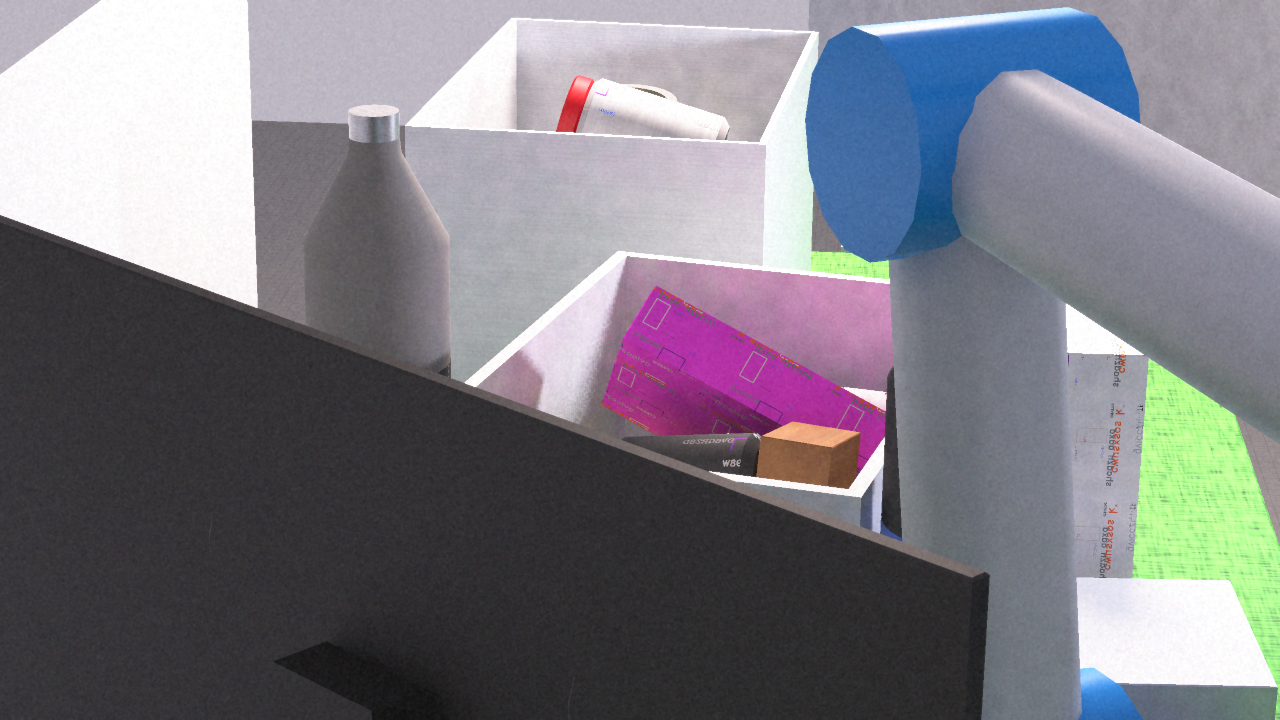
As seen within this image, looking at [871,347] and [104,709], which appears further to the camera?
[871,347]

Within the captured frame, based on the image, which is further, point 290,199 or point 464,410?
point 290,199

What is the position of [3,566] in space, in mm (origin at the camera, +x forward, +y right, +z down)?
(1162, -268, 87)

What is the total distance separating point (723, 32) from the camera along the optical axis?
229.6cm

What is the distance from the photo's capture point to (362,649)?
992 mm

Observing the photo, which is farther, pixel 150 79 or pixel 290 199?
pixel 290 199

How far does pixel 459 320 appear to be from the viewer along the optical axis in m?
2.013

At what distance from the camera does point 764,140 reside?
1.945 m

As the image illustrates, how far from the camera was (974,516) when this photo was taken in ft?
3.777

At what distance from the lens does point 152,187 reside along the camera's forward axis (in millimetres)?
2140

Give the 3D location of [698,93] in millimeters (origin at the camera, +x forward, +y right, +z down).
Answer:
(2317, 49, -224)

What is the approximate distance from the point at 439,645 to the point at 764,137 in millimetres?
1038

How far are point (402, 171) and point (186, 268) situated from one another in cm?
66.4

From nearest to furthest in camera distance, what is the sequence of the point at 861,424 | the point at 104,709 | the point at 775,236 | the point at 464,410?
the point at 464,410, the point at 104,709, the point at 861,424, the point at 775,236

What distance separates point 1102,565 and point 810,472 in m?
0.265

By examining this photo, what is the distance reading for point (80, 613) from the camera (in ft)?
3.694

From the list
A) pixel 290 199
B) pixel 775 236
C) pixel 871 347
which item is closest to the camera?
pixel 871 347

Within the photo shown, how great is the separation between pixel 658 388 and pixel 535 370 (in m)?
0.091

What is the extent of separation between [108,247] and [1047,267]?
43.82 inches

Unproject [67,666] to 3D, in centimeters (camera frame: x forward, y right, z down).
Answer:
(114.3, -23.7, 12.7)

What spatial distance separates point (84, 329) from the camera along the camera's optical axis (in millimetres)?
1075

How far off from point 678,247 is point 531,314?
12.1 cm

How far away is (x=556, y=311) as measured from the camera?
173.0cm
